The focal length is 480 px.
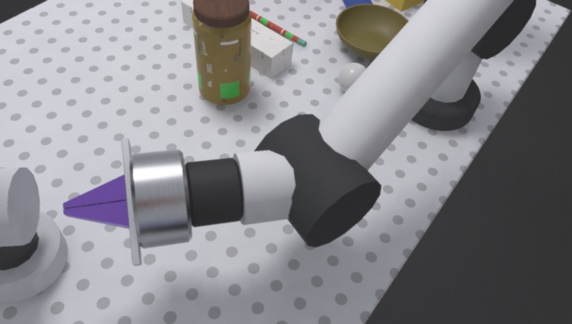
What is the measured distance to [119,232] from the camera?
1.709ft

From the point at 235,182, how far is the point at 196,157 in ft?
0.69

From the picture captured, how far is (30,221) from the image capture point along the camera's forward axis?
16.77 inches

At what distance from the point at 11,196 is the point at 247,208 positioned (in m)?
0.19

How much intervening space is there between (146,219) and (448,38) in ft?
0.99

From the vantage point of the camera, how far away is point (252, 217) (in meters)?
0.40

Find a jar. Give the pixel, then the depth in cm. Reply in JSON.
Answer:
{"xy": [222, 49], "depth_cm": 56.7}

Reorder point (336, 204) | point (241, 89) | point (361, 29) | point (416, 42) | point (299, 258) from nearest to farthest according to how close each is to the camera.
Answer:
point (336, 204)
point (416, 42)
point (299, 258)
point (241, 89)
point (361, 29)

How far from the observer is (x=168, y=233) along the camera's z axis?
1.237 ft

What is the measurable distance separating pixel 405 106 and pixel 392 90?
0.062 feet

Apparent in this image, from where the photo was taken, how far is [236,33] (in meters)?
0.56

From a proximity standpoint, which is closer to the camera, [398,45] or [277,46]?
[398,45]

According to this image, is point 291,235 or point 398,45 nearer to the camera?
point 398,45

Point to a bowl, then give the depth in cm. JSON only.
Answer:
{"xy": [368, 28], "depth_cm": 76.6}

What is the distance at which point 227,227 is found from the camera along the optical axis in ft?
1.75

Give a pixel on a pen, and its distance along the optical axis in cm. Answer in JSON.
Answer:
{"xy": [278, 29], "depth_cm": 74.4}

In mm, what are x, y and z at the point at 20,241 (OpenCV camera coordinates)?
(-224, 67, 404)

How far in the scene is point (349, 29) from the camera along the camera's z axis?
2.474 ft

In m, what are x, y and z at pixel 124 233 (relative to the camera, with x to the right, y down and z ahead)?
(-0.176, 0.077, 0.521)

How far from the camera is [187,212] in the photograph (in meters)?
0.37
